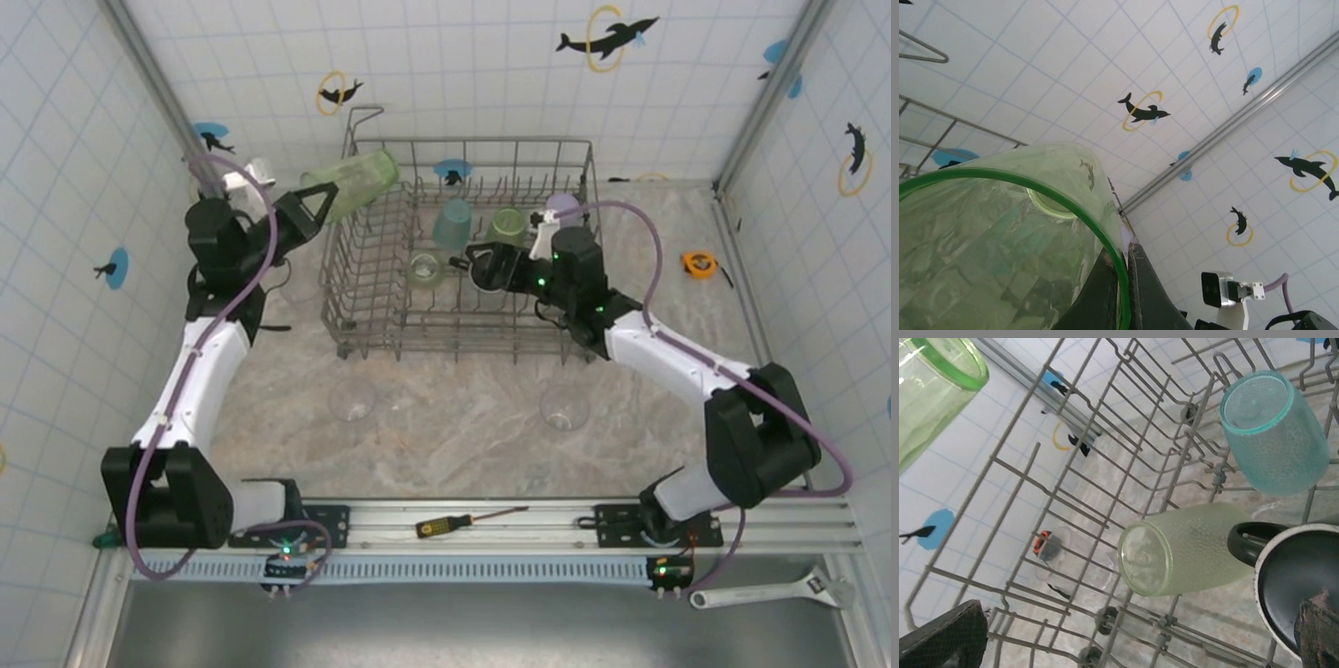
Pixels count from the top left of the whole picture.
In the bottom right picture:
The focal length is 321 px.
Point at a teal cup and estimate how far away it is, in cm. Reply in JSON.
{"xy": [1275, 430], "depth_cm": 22.4}
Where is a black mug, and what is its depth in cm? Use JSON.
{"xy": [1335, 586], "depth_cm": 15.7}
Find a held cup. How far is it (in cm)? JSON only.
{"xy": [910, 386], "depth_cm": 18.9}
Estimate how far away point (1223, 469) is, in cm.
37.6
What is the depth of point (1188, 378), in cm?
56.4
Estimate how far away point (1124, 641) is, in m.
0.398
